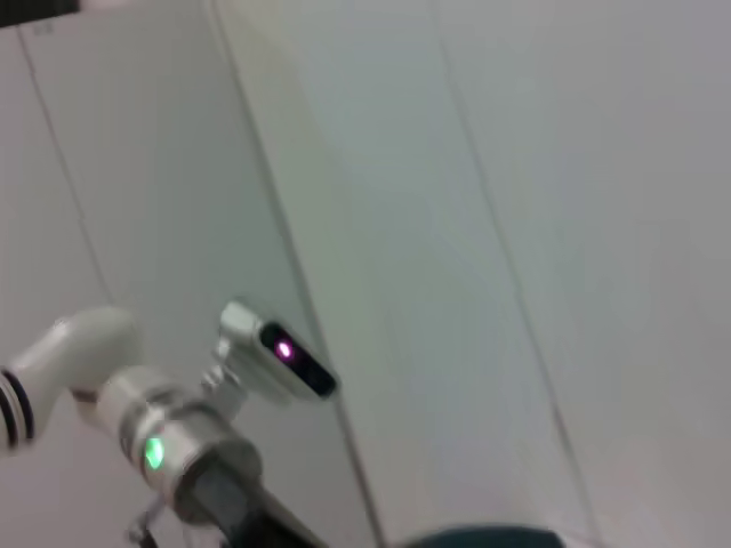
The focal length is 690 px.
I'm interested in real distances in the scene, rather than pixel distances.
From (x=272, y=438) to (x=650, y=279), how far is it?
1025 mm

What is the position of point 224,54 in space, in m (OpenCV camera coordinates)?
(-0.288, -0.431, 1.349)

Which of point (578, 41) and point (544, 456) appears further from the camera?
point (544, 456)

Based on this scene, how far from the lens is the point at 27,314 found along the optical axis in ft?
4.31

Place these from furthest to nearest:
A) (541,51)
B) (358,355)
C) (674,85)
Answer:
(358,355), (541,51), (674,85)

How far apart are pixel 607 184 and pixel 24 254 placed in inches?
45.10

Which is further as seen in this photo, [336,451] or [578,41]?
[336,451]

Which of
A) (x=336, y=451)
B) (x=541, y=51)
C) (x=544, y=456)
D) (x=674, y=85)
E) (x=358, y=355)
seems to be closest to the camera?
(x=674, y=85)

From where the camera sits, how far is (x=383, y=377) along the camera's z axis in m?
1.07

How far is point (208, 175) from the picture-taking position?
4.453 feet

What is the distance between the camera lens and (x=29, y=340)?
131.5cm

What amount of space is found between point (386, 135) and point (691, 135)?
40.6 cm

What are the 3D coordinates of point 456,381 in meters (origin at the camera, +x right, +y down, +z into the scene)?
(0.100, 0.127, 0.829)

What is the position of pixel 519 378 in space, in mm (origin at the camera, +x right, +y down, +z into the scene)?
(148, 104, 701)

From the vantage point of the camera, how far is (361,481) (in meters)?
1.42

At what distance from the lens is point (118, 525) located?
1366 mm

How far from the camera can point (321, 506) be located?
55.69 inches

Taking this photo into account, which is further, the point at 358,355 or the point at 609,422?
the point at 358,355

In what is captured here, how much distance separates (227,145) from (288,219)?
20.0 centimetres

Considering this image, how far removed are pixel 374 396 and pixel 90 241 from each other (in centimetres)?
62.7

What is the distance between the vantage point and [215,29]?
52.85 inches

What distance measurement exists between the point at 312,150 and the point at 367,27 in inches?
12.19

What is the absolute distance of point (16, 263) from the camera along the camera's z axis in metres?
1.31
